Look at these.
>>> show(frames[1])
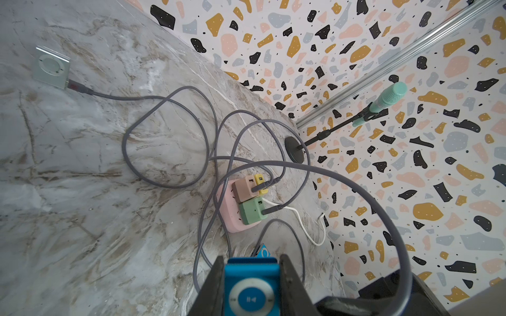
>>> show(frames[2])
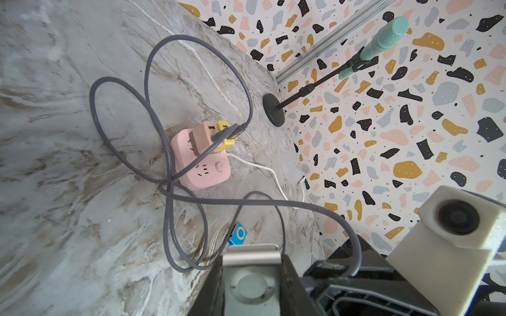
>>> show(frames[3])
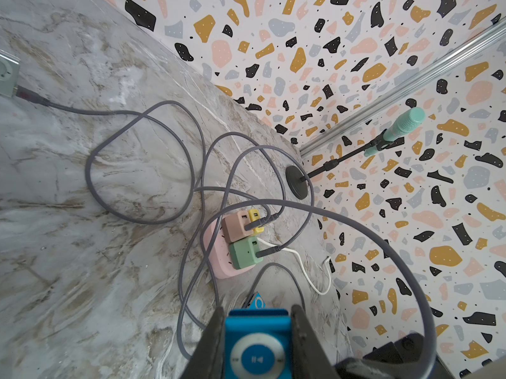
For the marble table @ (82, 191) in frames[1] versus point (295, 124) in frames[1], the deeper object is point (295, 124) in frames[1].
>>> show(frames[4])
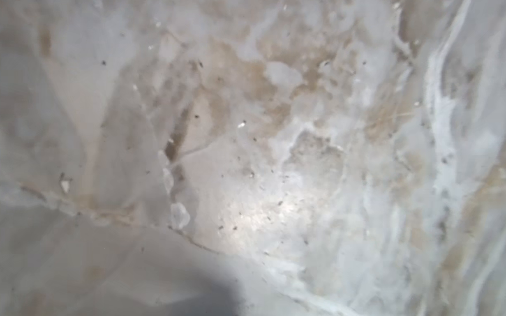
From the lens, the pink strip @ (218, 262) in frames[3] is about 13.0 inches away.
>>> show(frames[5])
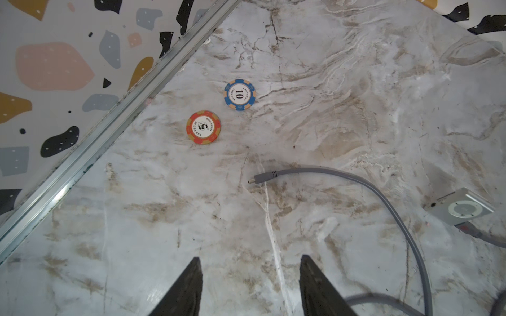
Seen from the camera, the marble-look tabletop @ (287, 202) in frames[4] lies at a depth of 3.9 inches.
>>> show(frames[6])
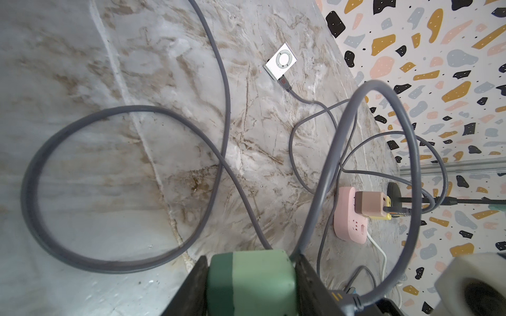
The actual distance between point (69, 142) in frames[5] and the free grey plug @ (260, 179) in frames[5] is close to 10.5 inches.
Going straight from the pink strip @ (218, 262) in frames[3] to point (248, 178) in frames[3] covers 9.5 inches.
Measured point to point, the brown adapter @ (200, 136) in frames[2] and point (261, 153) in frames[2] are 9.9 inches apart.
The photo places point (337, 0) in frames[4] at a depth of 3.8 inches.
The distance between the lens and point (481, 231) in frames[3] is 20.5 inches.
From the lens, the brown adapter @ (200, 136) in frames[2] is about 10.7 inches away.
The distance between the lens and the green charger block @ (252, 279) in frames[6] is 2.8 inches.
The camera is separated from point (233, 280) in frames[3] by 14.7 inches.
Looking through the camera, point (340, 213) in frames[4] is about 4.3 inches away.
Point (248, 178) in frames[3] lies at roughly 20.8 inches from the camera.
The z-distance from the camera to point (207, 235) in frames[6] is 7.1 inches.
